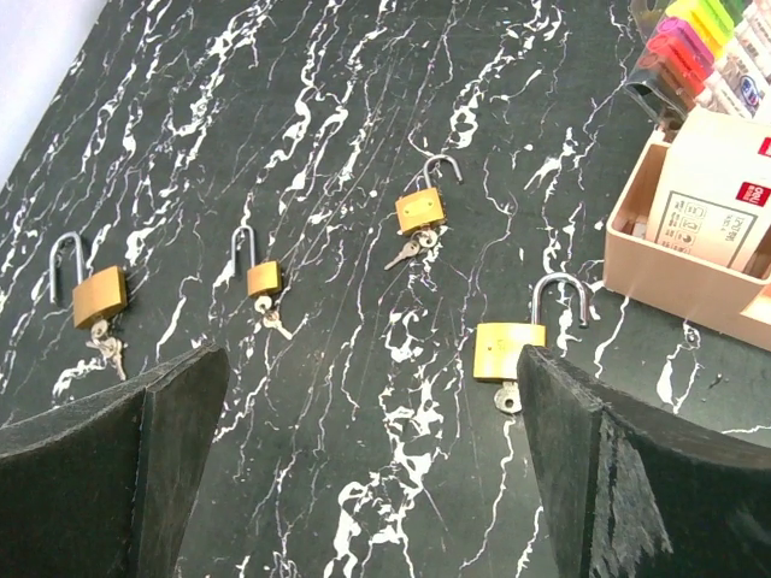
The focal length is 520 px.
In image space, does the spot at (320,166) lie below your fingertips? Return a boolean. false
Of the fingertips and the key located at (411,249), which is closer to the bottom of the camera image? the fingertips
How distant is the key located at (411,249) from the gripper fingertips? 11.2in
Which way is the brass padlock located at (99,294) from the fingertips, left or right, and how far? left by 10.8in
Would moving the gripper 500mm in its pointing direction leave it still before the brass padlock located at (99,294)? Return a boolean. false
